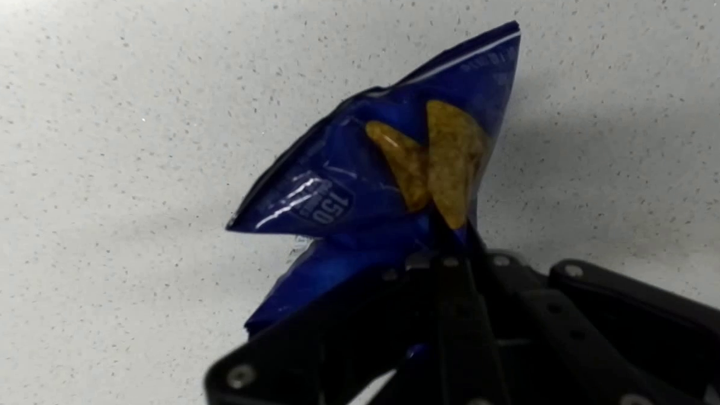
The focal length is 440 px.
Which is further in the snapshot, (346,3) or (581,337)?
(346,3)

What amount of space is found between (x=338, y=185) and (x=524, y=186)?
0.701 feet

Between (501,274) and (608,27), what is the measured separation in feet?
0.79

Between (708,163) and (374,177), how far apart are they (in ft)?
0.96

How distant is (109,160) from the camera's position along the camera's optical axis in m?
0.32

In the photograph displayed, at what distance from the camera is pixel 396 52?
286mm

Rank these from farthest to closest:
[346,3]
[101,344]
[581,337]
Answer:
[101,344] > [346,3] > [581,337]

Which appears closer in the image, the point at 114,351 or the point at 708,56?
the point at 708,56

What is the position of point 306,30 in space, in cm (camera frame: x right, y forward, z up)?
(-3.4, 28.2, 11.1)

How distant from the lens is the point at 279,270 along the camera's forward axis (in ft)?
1.13

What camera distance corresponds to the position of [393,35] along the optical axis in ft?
0.93

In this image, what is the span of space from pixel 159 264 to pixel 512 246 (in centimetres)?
27.0

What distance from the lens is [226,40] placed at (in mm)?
286

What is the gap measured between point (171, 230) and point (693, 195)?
386 millimetres

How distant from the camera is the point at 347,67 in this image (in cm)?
29.0

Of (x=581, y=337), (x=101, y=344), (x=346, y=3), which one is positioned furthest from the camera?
(x=101, y=344)

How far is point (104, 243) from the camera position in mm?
337

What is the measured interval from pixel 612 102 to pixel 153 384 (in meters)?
0.42

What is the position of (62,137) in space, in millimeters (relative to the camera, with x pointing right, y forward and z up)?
(-206, 310, 45)

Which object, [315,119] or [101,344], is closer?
[315,119]

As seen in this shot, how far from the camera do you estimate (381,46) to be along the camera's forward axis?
28.5cm

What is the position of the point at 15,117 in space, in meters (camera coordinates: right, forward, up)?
(-0.235, 0.305, 0.058)

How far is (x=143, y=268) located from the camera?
345 millimetres
